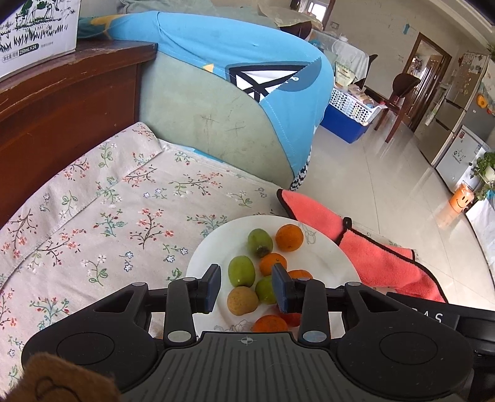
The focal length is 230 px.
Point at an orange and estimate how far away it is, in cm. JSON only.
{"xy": [289, 237], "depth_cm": 26.1}
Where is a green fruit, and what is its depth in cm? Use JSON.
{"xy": [241, 268], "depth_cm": 22.1}
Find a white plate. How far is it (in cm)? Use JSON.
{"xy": [318, 256], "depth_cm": 28.0}
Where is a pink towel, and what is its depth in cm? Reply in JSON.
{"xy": [380, 265], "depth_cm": 27.3}
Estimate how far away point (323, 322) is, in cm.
6.9
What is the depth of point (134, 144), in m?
0.324
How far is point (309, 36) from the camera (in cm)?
162.1
